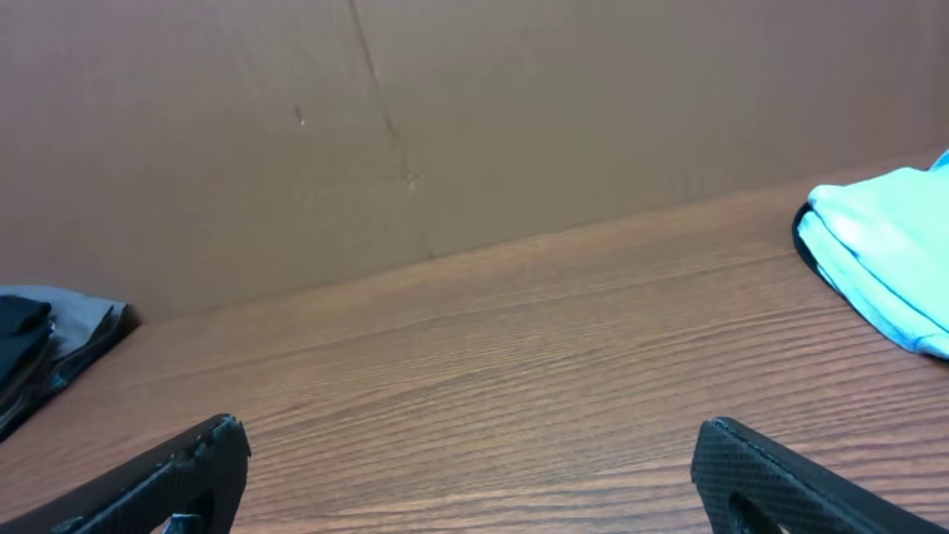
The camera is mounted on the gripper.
the T-shirt at 890,254 lateral offset relative to the gripper = Right 332 mm
the T-shirt at 890,254 ahead of fingertips along the gripper's axis = 278 mm
